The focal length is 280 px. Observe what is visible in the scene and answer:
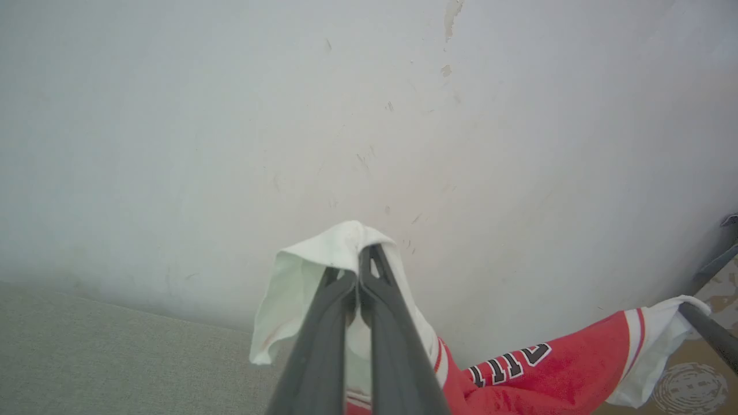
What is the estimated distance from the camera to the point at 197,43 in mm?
366

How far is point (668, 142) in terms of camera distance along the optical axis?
584mm

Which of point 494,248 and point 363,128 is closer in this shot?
point 363,128

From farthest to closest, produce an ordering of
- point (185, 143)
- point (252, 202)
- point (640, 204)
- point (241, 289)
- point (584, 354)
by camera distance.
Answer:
point (640, 204), point (241, 289), point (252, 202), point (185, 143), point (584, 354)

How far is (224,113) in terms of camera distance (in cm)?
40.8

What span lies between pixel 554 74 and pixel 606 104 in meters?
0.141

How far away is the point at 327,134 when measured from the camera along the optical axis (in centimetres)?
44.5

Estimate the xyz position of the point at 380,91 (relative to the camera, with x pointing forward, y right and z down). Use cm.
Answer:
(43.2, 2.1, -16.4)

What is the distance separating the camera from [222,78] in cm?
38.8

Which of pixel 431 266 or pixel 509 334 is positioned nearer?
pixel 431 266

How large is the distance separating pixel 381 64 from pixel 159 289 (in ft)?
1.825

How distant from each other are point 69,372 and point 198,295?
25.6 cm

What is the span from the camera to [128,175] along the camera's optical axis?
1.393ft

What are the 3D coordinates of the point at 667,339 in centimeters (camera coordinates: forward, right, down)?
(23.2, 26.4, 12.2)

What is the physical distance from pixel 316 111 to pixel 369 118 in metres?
0.081

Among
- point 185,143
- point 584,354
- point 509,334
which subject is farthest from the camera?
point 509,334

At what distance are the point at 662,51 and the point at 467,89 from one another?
409 millimetres

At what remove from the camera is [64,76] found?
35.4 cm

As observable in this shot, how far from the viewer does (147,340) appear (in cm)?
35.8

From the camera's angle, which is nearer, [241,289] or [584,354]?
[584,354]

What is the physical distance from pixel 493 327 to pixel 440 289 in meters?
0.225

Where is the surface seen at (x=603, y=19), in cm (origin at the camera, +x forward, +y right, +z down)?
(45.6, 40.0, -30.5)

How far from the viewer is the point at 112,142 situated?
1.314 ft
